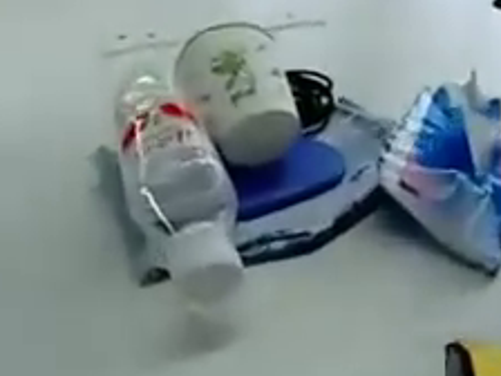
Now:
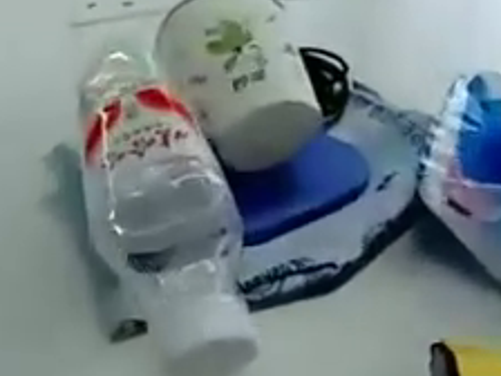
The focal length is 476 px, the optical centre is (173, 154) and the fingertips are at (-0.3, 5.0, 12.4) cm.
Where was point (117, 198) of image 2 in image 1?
[147, 181]
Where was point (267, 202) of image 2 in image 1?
[259, 188]
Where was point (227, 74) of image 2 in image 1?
[227, 92]
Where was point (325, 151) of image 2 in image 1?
[309, 151]
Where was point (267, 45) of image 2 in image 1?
[257, 69]
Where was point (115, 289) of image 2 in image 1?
[144, 246]
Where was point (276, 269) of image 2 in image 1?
[264, 236]
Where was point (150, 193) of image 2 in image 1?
[169, 181]
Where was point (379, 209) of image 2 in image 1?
[349, 194]
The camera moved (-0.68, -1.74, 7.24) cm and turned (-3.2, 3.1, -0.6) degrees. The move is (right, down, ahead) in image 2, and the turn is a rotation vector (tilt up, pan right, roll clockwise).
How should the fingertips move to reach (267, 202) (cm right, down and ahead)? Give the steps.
Match in image 1: (259, 188)
Lens distortion: small
With the camera's turn undone = (259, 188) rotated by (3.2, -3.1, 0.6) degrees = (232, 162)
Disparity in y = 162 − 202 = -40 px
Pixels from centre = 162 − 154 = 8 px
Depth = (focal length × move down − pixels from centre × move ahead) ÷ disparity = (476 × (-1.74) − 8 × 7.24) ÷ (-40) = (-828.24 − 57.92) ÷ (-40) = -886.16 ÷ (-40) = 22.2 cm
Right of the camera = (x − centre x) × depth ÷ focal length = (267 − 173) × 22.2 ÷ 476 = 4.4 cm
Down from the camera = (y − centre y) × depth ÷ focal length = (202 − 154) × 22.2 ÷ 476 = 2.2 cm
From the fingertips = (right, down, depth) − fingertips = (4.4, 2.2, 22.2) − (-0.3, 5.0, 12.4) = (4.7, -2.8, 9.8) cm
If I closed now, would that point be between the fingertips? no
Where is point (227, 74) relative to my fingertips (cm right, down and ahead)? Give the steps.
Match in image 1: (227, 92)
Lens distortion: small
With the camera's turn undone = (227, 92) rotated by (3.2, -3.1, 0.6) degrees = (202, 66)
Disparity in x = 202 − 227 = -25 px
Pixels from centre = 202 − 173 = 29 px
Depth = (focal length × move right − pixels from centre × move ahead) ÷ disparity = (476 × (-0.68) − 29 × 7.24) ÷ (-25) = (-323.68 − 209.96) ÷ (-25) = -533.64 ÷ (-25) = 21.3 cm
Right of the camera = (x − centre x) × depth ÷ focal length = (227 − 173) × 21.3 ÷ 476 = 2.4 cm
Down from the camera = (y − centre y) × depth ÷ focal length = (74 − 154) × 21.3 ÷ 476 = -3.6 cm
From the fingertips = (right, down, depth) − fingertips = (2.4, -3.6, 21.3) − (-0.3, 5.0, 12.4) = (2.7, -8.6, 8.9) cm
If I closed now, would that point be between the fingertips? no
